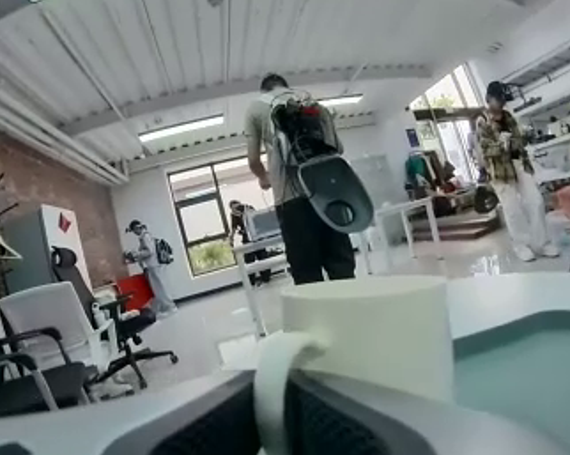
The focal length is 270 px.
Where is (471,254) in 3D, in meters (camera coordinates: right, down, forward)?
(2.109, 0.282, 2.690)

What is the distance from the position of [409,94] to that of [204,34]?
12.126 ft

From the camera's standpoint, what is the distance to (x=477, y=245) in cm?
295.5

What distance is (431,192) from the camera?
16.036 ft

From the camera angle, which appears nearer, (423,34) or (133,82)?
(133,82)

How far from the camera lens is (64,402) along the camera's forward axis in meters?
0.715

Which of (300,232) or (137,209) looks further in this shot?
(137,209)

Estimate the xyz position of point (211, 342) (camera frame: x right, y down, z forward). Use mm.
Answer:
(-658, 1039, 2234)

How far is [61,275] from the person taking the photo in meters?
1.551

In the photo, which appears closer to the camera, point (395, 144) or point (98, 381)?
point (98, 381)

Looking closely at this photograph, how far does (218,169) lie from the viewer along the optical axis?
4645mm

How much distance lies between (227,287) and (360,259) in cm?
233.8

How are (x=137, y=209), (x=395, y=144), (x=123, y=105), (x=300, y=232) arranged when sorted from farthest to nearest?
(x=395, y=144), (x=137, y=209), (x=123, y=105), (x=300, y=232)

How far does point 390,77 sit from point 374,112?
4.408ft

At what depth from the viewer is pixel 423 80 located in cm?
389.4

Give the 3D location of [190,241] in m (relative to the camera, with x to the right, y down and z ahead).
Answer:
(-1.669, 0.245, 4.542)

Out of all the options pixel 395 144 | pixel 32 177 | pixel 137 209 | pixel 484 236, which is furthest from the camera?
pixel 395 144

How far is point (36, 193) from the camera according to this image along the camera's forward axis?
2.312 metres

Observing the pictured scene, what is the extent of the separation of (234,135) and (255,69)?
174.2cm

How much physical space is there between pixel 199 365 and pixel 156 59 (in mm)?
2934

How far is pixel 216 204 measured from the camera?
4637 mm

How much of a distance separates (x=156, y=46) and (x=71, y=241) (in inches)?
79.82

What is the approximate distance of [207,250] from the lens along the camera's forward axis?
4595mm
